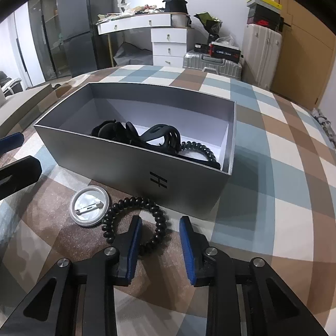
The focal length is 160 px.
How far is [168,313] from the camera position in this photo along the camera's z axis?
0.079 metres

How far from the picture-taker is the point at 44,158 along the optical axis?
172 millimetres

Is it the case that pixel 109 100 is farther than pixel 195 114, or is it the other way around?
pixel 109 100

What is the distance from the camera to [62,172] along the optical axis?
15.7 centimetres

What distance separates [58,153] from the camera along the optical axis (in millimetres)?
139

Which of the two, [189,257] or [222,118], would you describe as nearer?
[189,257]

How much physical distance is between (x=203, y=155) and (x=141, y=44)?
6.960 ft

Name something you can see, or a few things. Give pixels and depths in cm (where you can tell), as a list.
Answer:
- open grey box (131,160): 10.1 cm
- checked tablecloth (273,180): 15.7 cm
- round white pin badge (89,207): 13.0 cm
- black beaded bracelet (160,218)

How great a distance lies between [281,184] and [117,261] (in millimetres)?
185

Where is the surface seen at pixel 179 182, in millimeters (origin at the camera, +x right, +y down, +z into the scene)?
(7, 9, 100)

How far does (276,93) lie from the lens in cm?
148.2

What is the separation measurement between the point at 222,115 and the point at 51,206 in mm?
201

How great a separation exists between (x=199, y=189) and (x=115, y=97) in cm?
15.7

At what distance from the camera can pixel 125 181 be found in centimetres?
12.5

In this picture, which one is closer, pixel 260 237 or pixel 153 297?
pixel 153 297

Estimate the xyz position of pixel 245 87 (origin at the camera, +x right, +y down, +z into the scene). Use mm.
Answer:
(199, -209, 337)

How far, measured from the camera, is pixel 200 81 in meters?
0.333

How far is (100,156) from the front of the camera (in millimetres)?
111
